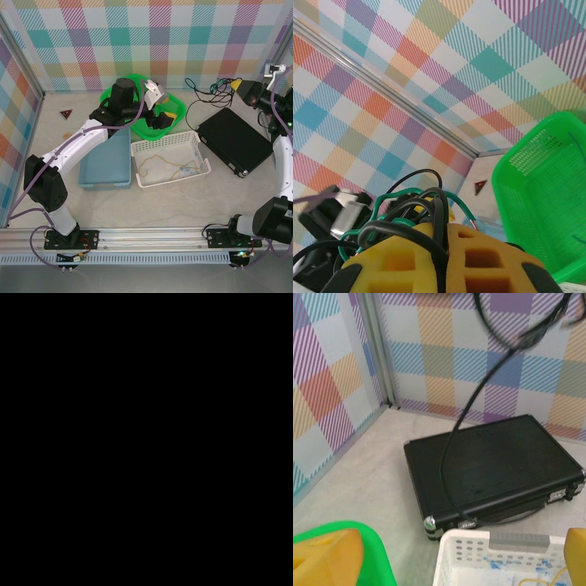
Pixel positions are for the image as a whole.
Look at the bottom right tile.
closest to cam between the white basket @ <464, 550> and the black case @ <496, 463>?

The white basket

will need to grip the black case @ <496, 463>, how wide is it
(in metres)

Roughly 0.292m

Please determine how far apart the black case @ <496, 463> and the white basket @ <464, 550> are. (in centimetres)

Roughly 16.8cm

